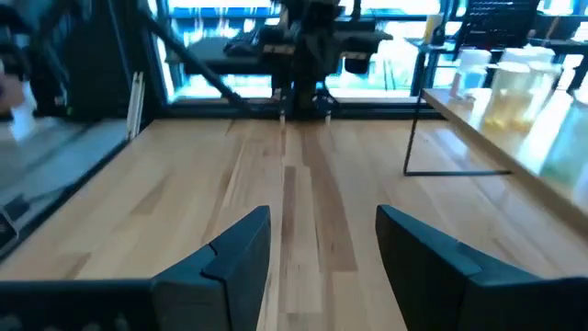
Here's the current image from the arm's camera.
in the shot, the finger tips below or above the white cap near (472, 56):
Below.
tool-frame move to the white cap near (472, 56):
Right: 20 centimeters, up: 5 centimeters, forward: 29 centimeters.
